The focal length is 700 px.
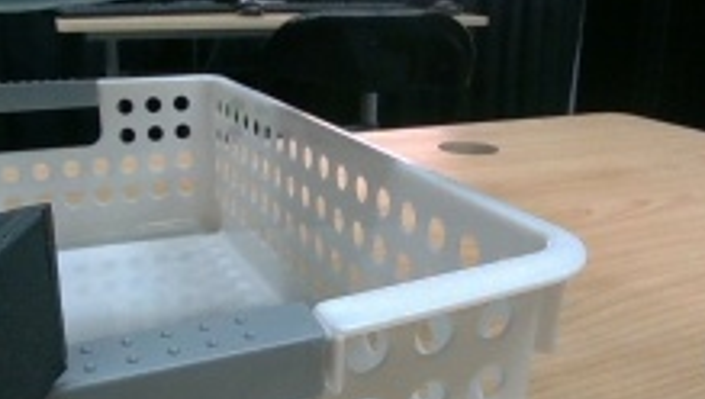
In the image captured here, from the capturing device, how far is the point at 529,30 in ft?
8.28

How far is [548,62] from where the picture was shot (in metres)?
2.59

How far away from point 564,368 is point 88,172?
9.97 inches

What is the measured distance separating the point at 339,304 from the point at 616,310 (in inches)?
8.49

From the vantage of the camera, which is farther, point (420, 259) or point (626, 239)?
point (626, 239)

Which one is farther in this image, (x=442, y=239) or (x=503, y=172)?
(x=503, y=172)

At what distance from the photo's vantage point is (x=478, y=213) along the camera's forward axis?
0.18m

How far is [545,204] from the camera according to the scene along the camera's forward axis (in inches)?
17.78

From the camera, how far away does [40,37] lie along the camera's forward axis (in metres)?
2.02

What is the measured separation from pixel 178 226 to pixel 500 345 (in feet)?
0.87

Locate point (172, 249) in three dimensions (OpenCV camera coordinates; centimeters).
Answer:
(-9.4, 2.6, 36.1)

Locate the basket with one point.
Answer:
(439, 275)

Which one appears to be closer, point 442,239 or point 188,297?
point 442,239

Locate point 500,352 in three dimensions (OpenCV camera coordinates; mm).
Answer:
(31, 32, 151)

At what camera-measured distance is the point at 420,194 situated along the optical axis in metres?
0.20

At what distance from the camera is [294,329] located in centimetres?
11.2

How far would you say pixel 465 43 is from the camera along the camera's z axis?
133.8 cm

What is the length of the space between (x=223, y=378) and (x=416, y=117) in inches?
77.65
